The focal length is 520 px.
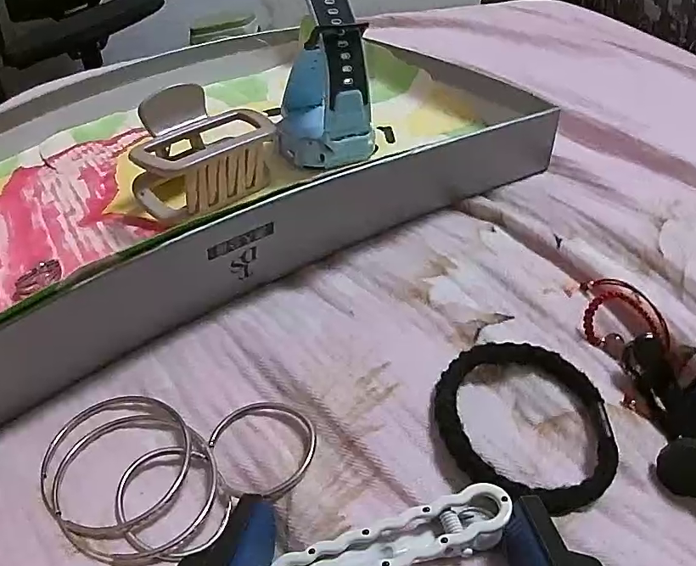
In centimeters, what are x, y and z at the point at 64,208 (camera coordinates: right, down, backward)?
(-14.0, -4.2, -23.1)

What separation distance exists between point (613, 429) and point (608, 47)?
47.8 cm

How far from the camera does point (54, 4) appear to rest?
139.9 centimetres

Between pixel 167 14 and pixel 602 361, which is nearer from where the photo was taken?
pixel 602 361

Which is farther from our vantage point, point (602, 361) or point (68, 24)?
point (68, 24)

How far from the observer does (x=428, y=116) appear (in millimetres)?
300

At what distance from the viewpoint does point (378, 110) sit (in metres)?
0.309

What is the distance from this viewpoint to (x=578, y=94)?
13.55 inches

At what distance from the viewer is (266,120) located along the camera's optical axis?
0.730 feet

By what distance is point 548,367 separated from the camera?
0.485 feet

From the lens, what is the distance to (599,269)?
0.181 meters

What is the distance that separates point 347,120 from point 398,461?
0.526ft

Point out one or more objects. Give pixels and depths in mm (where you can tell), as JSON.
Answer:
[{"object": "shallow grey tray", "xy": [262, 258], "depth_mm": 171}, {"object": "white hair clip", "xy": [391, 545], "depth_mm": 98}, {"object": "black braided bracelet", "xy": [522, 428]}, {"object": "small ring", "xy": [39, 275]}, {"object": "blue watch", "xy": [326, 114]}]

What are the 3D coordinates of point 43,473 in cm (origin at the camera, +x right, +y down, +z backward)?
(-8.3, 4.7, -11.7)

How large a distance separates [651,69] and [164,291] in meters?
0.489

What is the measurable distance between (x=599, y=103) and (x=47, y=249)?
1.159 ft

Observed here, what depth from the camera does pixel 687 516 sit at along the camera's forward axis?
0.347 ft

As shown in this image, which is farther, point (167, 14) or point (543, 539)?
point (167, 14)
